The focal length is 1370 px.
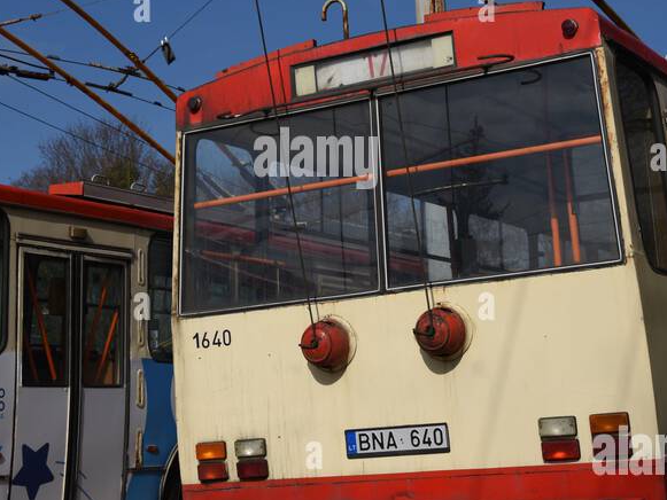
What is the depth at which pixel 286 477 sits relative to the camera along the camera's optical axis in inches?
301

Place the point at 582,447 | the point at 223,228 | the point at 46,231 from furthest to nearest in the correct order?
the point at 46,231
the point at 223,228
the point at 582,447

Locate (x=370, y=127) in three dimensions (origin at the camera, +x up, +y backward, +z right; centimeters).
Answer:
(69, -774, 21)

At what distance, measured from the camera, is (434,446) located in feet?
23.6

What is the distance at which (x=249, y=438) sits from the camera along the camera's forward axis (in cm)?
777

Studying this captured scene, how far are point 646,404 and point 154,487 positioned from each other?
640 cm

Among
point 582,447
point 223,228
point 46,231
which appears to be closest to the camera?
point 582,447

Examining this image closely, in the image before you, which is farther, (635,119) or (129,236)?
(129,236)

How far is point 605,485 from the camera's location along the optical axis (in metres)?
6.66

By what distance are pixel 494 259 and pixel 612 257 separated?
0.65 metres

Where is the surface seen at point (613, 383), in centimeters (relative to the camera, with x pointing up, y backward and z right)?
(-65, -673, 137)

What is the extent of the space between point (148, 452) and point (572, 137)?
244 inches

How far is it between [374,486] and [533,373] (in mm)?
1084

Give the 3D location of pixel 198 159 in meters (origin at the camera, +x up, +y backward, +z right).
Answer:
(0.55, -8.34, -0.83)

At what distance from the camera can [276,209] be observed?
7.88m

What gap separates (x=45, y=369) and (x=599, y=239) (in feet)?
18.3

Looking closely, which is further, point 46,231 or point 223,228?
point 46,231

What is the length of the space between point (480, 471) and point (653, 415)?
947 mm

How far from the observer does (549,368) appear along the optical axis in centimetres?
692

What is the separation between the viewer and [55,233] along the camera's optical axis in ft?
36.9

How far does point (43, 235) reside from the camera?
1110cm

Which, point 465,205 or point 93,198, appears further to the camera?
point 93,198

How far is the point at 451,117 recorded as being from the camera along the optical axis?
24.5 feet
